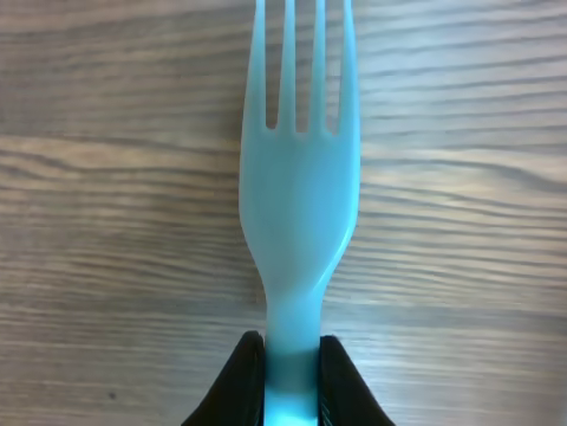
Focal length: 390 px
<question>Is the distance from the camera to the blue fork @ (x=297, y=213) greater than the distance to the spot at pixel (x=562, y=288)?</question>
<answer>No.</answer>
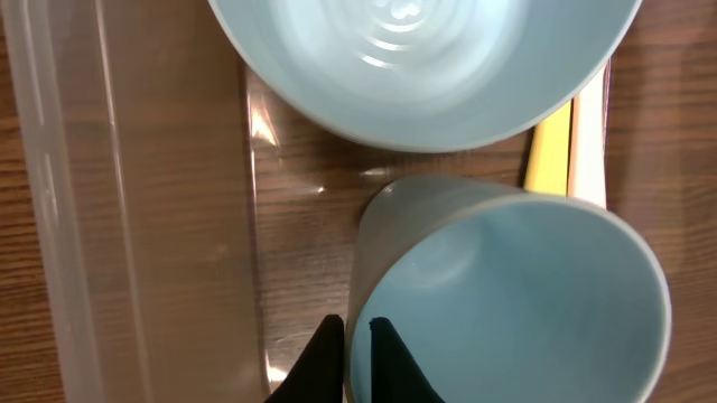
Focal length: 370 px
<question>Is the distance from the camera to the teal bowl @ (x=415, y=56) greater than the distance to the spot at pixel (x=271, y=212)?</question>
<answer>No.</answer>
